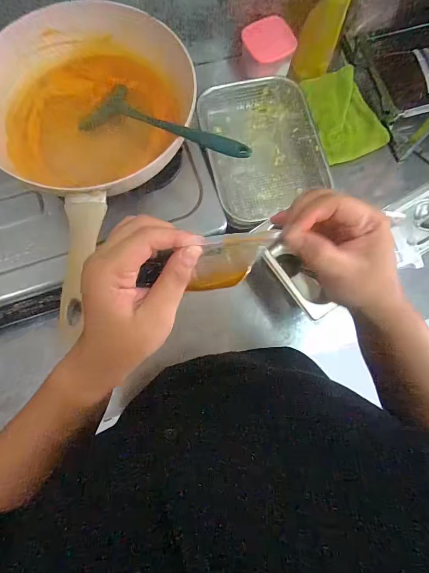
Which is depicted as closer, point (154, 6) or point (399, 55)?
point (154, 6)

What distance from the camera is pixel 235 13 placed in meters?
0.629

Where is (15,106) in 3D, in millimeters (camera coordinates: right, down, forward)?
(-283, -254, 465)

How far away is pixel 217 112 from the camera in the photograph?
662mm

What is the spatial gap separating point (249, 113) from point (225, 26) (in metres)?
0.162

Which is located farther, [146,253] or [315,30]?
[315,30]

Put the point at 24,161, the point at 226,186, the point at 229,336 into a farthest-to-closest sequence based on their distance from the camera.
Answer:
the point at 226,186
the point at 229,336
the point at 24,161

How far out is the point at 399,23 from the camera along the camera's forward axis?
2.216 ft

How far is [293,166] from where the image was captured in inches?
25.25

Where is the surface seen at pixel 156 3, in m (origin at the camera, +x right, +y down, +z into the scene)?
(-0.101, -0.494, 0.573)

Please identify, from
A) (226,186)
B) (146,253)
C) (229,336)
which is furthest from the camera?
(226,186)

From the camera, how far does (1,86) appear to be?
0.444 metres

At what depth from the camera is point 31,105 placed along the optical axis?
1.577ft

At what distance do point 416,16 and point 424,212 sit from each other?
406 mm

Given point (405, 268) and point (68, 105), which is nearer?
point (68, 105)

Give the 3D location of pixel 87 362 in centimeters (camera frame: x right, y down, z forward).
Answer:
(-9.4, 5.7, 24.4)

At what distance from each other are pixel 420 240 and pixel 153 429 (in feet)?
1.870

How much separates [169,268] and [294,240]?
0.306 feet

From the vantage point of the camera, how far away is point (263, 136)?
0.670 m

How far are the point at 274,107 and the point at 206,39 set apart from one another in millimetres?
187

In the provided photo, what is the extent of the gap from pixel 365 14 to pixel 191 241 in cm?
78.0

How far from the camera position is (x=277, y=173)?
0.656m

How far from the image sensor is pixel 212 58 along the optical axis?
68.1 centimetres
